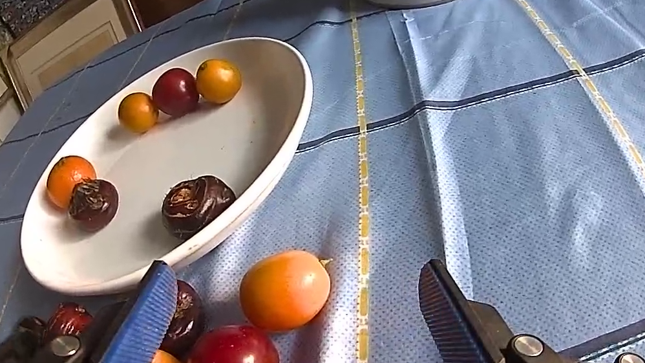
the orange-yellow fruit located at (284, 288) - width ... 0.040 m
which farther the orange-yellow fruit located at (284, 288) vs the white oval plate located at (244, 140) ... the white oval plate
